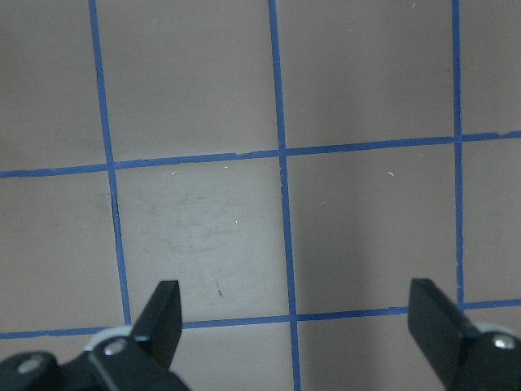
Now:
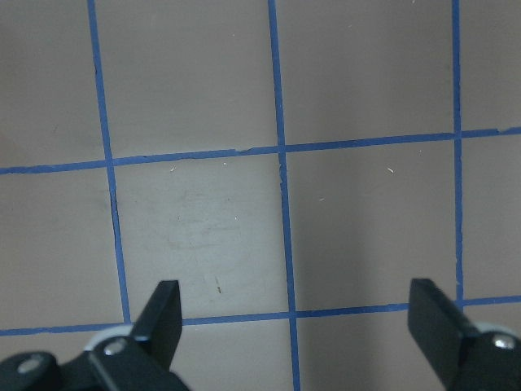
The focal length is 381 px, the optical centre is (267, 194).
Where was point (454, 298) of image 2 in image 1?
[455, 300]
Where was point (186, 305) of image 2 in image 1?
[186, 309]
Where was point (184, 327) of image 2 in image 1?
[184, 330]
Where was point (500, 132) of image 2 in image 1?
[500, 136]
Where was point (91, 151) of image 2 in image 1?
[93, 155]
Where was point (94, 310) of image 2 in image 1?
[94, 313]
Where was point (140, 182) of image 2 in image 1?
[141, 186]
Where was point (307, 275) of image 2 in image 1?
[307, 279]
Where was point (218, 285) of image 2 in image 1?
[219, 288]
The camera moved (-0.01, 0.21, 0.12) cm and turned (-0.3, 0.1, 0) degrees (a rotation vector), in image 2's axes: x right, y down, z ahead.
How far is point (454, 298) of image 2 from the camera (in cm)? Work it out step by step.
Same point in image 1: (455, 300)
Lens distortion: small
Without the rotation = (455, 300) rotated by (0.3, -0.1, 0) degrees = (454, 298)
Shift in x = 454 - 454 = 0 px, too small to triangulate
Depth by eye ≈ 54.4 cm
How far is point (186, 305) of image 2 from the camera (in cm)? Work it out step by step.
Same point in image 1: (186, 309)
Lens distortion: small
Without the rotation = (186, 309) rotated by (0.3, -0.1, 0) degrees = (185, 307)
Shift in y = 307 - 305 = 2 px, too small to triangulate
Depth by eye ≈ 55.1 cm
